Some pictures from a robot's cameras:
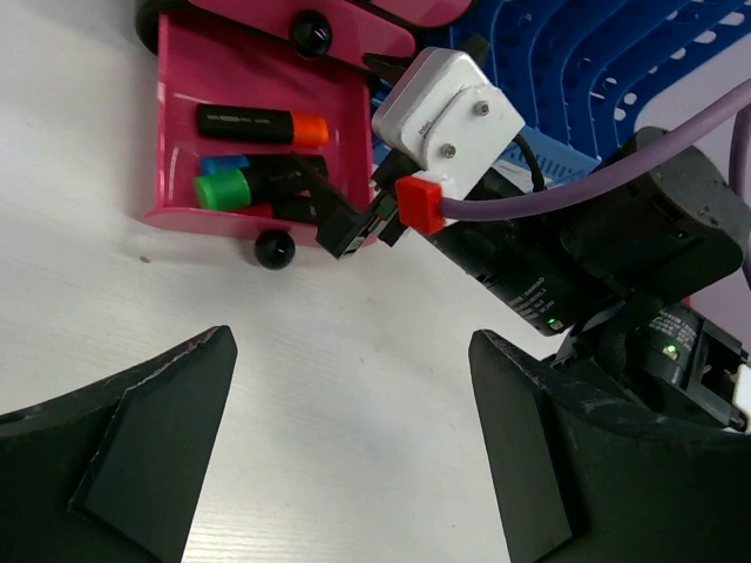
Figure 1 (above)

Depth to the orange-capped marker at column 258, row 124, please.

That's 35.1 centimetres.

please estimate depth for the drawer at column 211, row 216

Roughly 30.2 centimetres.

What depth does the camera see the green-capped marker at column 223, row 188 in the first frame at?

It's 30.8 centimetres away.

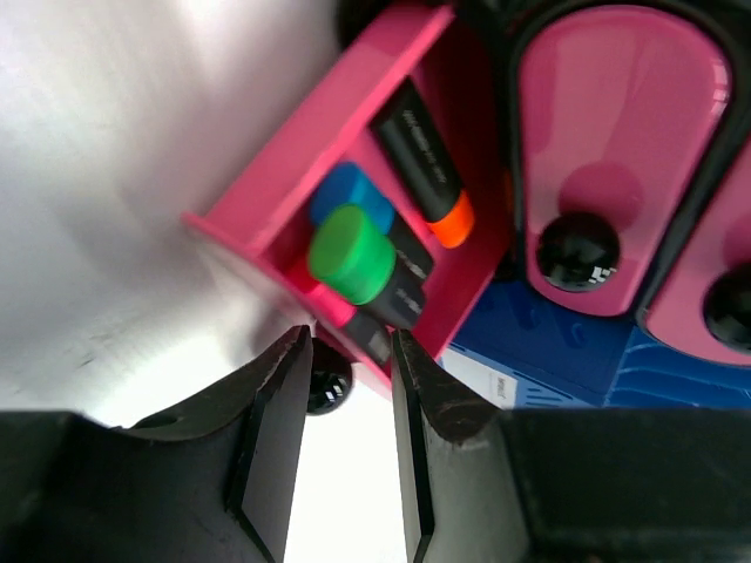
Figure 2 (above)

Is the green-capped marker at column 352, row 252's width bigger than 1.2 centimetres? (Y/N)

Y

